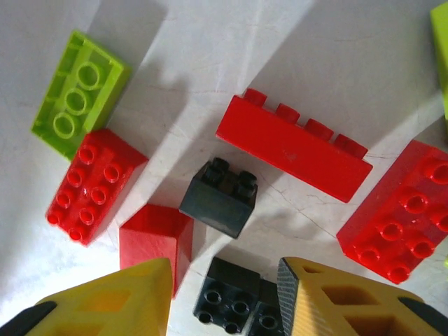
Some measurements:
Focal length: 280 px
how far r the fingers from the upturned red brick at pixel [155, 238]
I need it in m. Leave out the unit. 0.06
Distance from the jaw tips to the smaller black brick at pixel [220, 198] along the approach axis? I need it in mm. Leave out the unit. 39
